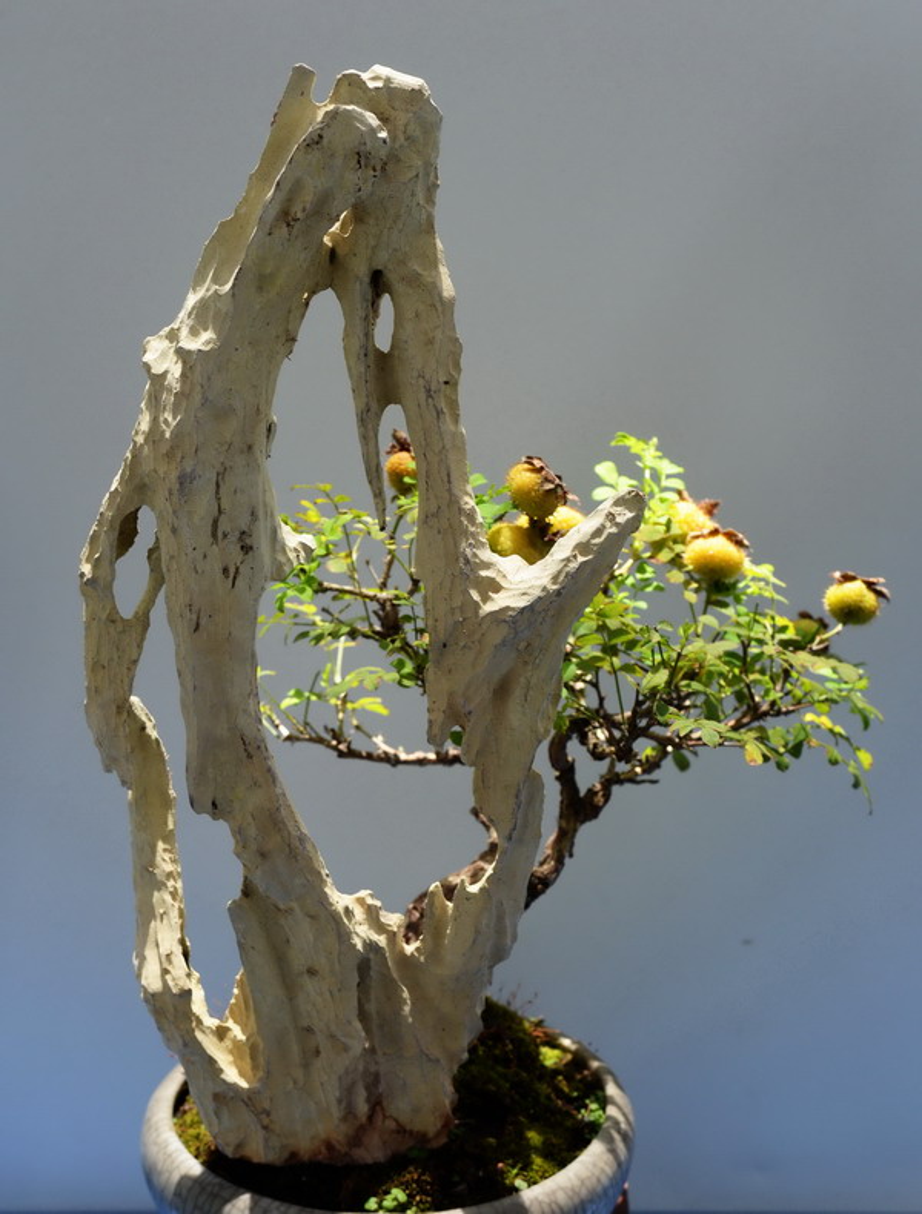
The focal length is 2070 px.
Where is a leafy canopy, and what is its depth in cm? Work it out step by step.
Location: (612, 664)
Edges: (275, 609), (865, 687)
Span in pixels = √((865 - 275)² + (687 - 609)²) = 595 px
True span ≈ 31.9 cm
Distance = focal length · true span / span in pixels = 2070 · 31.9 / 595 = 111.0 cm
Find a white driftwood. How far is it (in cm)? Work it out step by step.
Location: (212, 560)
Edges: (312, 76), (328, 1159)
Span in pixels = √((328 - 312)² + (1159 - 76)²) = 1083 px
True span ≈ 52.5 cm
Distance = focal length · true span / span in pixels = 2070 · 52.5 / 1083 = 100.3 cm
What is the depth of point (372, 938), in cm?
106.7
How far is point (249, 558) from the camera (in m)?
0.976
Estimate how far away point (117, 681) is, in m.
1.039
